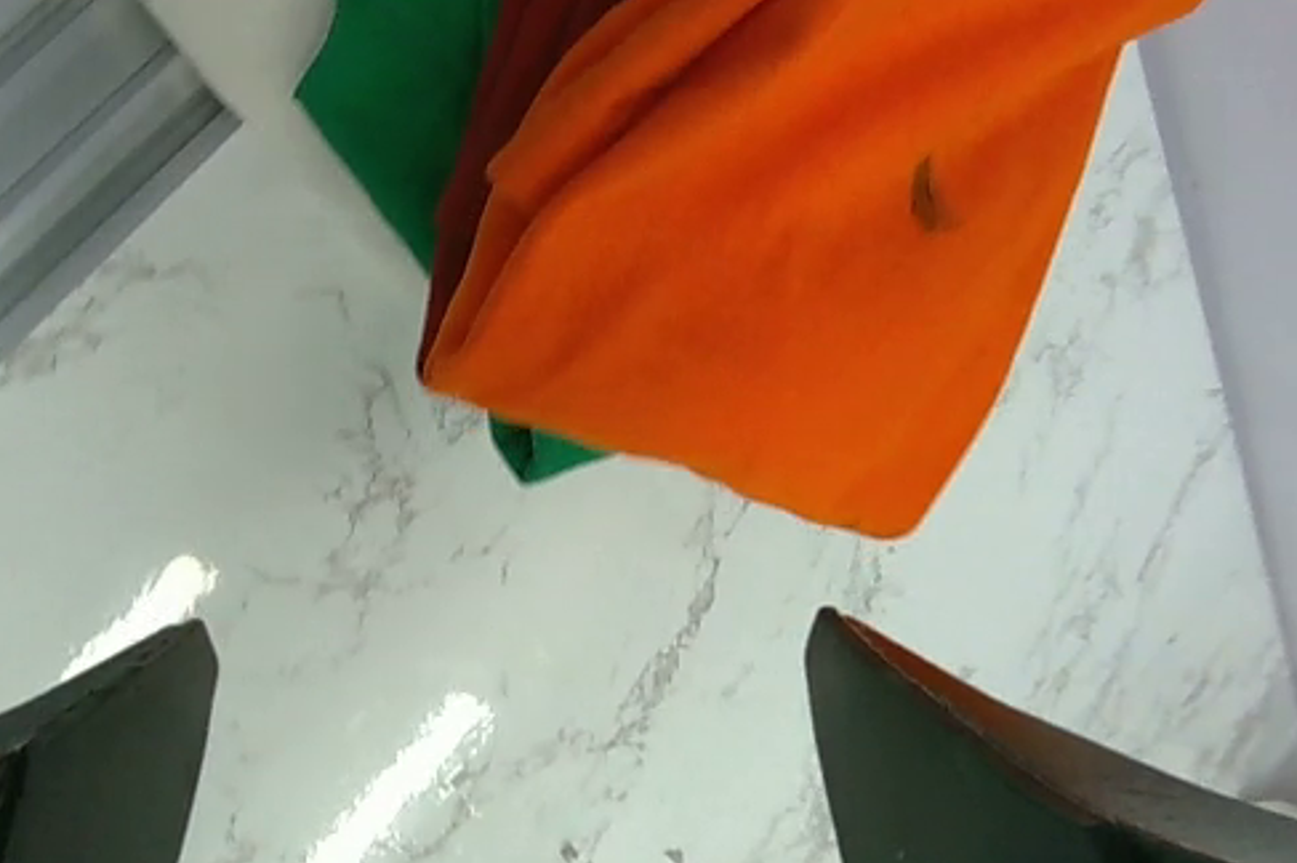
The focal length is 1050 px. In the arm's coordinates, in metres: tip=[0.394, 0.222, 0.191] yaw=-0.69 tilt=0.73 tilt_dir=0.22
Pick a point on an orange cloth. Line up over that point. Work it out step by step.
Orange cloth: at (773, 219)
Going straight down, the gripper lands at: (205, 411)
Offset right in the picture ≈ 0.115 m
Offset up in the picture ≈ 0.054 m
Picture right, in the arm's axes = (cos(yaw), sin(yaw)) = (cos(-0.69), sin(-0.69)) = (0.771, -0.637)
Picture up, in the arm's axes = (-sin(yaw), cos(yaw)) = (0.637, 0.771)
Move = offset right * picture right + offset up * picture up = 0.115 * (0.771, -0.637) + 0.054 * (0.637, 0.771) = (0.123, -0.032) m
New position = tip + move = (0.394, 0.222) + (0.123, -0.032) = (0.517, 0.190) m
Distance to move = sqrt(0.123^2 + (-0.032)^2) = 0.127 m
Lined up before moving (within 0.02 m)? 0.127 >= 0.02, so no
